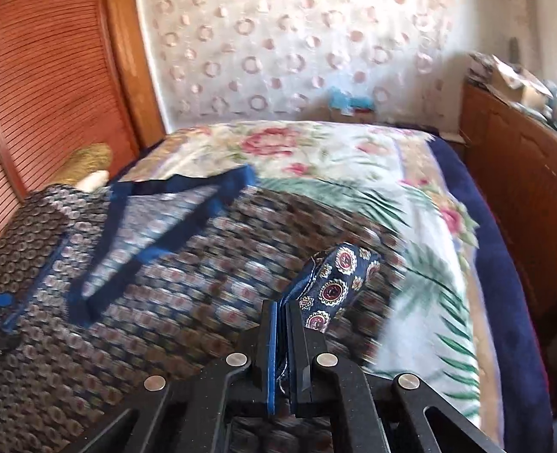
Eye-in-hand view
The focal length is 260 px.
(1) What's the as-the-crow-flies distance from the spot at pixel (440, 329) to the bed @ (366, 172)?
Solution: 759 mm
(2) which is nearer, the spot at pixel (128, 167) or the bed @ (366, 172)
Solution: the bed @ (366, 172)
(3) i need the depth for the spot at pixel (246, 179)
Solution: 317 mm
